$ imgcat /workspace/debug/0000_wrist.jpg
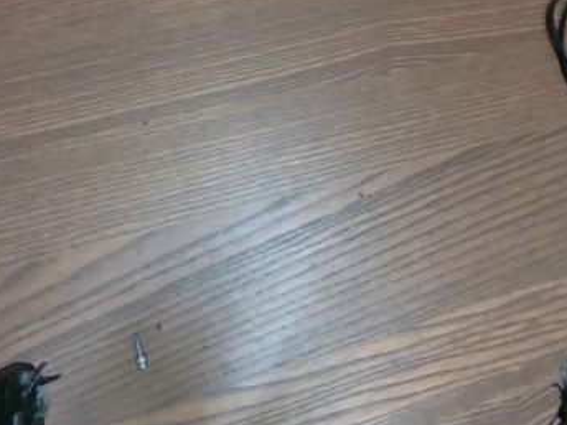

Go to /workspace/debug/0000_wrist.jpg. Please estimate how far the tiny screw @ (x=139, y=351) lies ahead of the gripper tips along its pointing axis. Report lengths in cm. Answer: 21.0
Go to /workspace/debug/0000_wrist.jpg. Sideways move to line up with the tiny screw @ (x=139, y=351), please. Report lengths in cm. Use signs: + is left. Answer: 11.5
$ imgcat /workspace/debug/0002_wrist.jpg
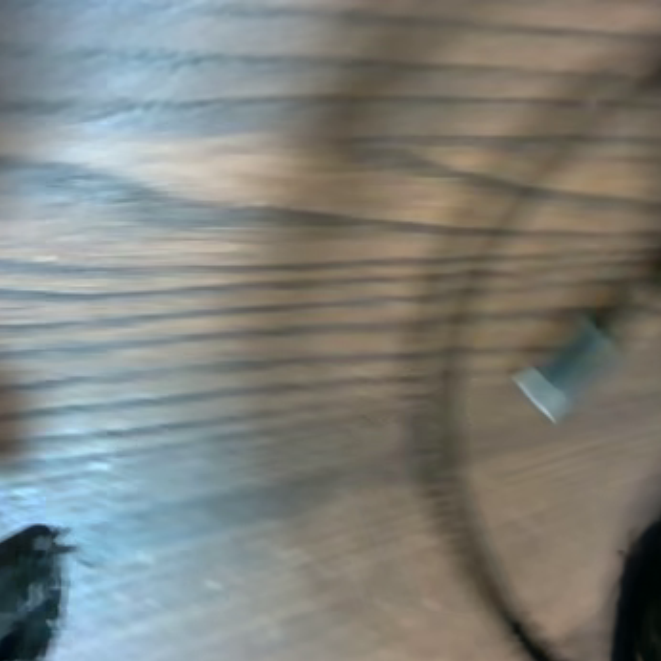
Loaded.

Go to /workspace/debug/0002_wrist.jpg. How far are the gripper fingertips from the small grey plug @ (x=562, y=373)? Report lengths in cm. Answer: 10.7
